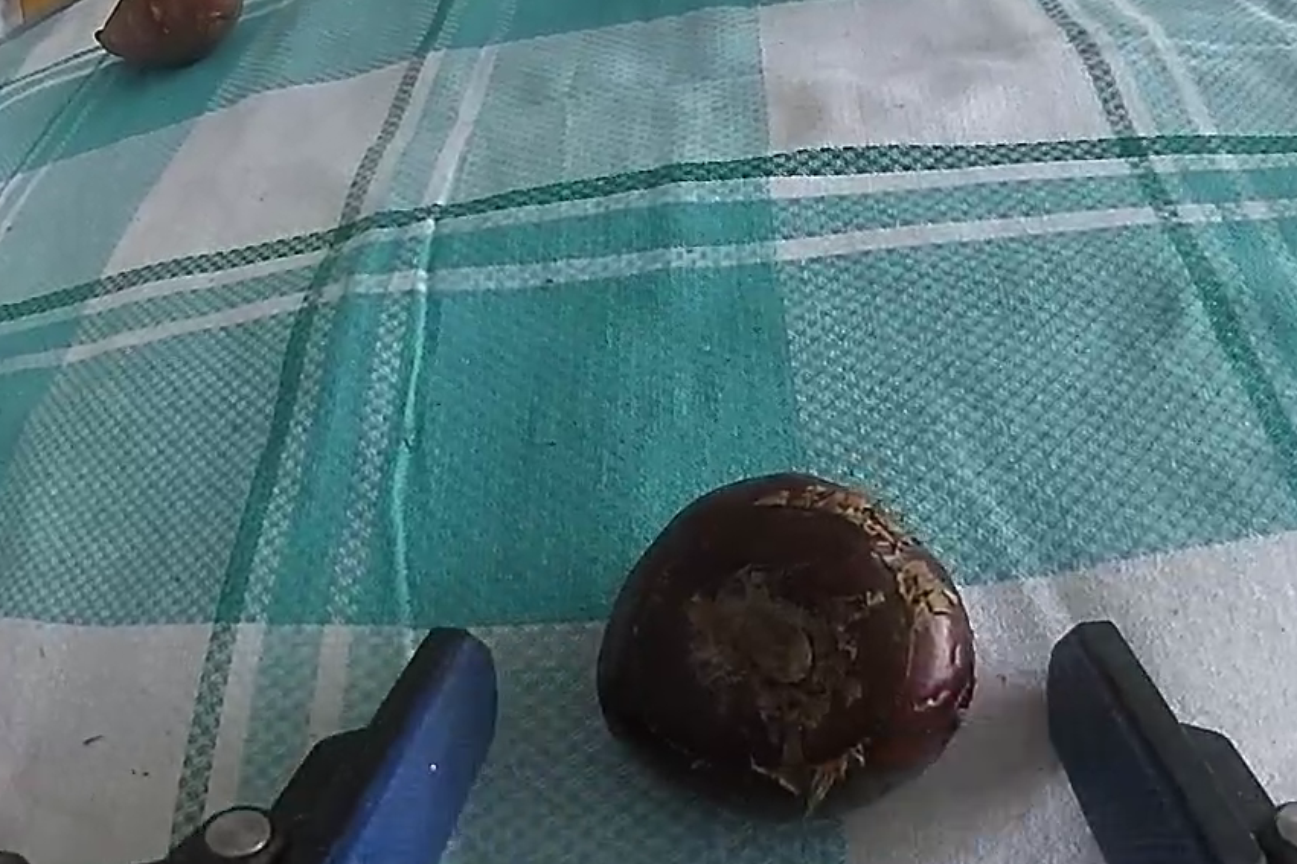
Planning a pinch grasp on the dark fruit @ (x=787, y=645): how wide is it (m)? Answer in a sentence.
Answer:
Side to side, the width of the dark fruit @ (x=787, y=645) is about 0.042 m.
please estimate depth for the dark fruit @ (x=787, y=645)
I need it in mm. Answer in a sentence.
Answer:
The range from the camera to the dark fruit @ (x=787, y=645) is 100 mm.
